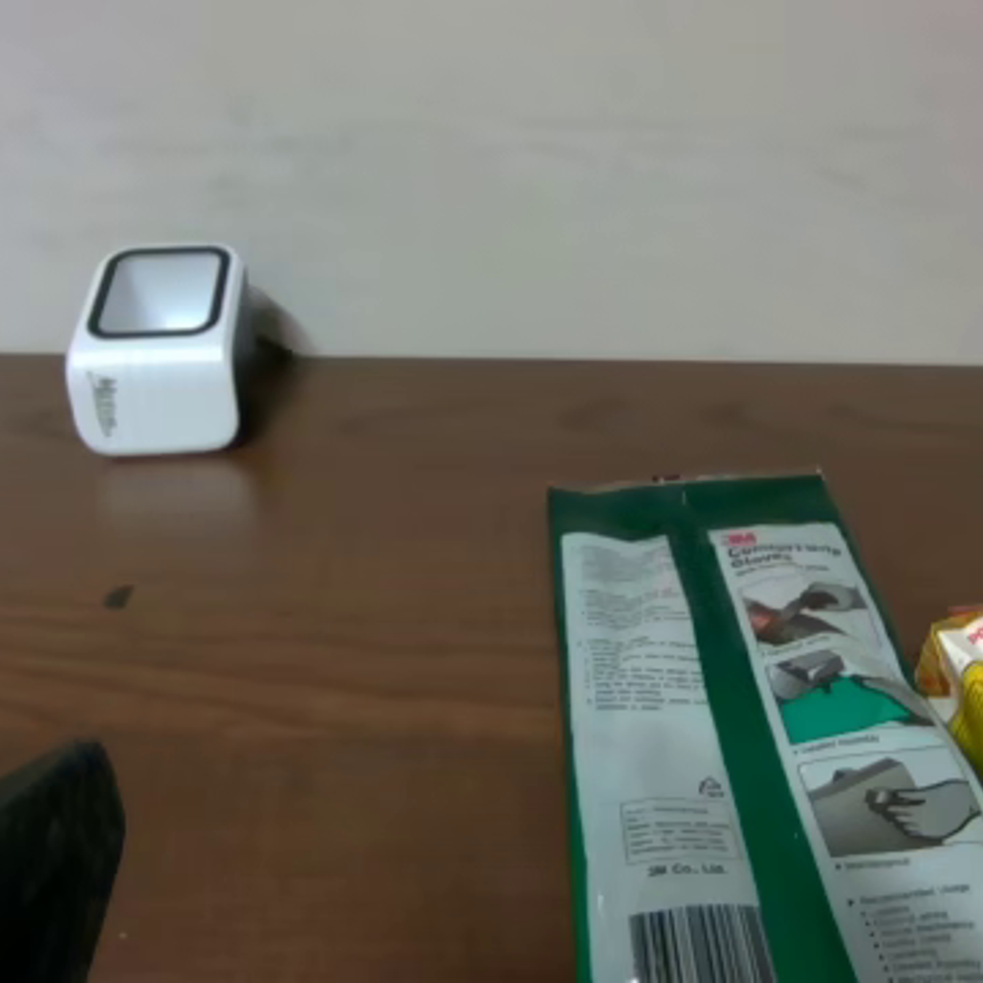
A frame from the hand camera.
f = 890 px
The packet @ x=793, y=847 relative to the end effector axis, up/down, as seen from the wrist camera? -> Around 137 millimeters down, I think.
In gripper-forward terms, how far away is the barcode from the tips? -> The barcode is 95 millimeters ahead.
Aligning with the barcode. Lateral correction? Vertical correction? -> Needs 41 millimeters right and 141 millimeters down to point at the barcode.
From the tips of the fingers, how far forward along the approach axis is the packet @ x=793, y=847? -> Approx. 125 millimeters.
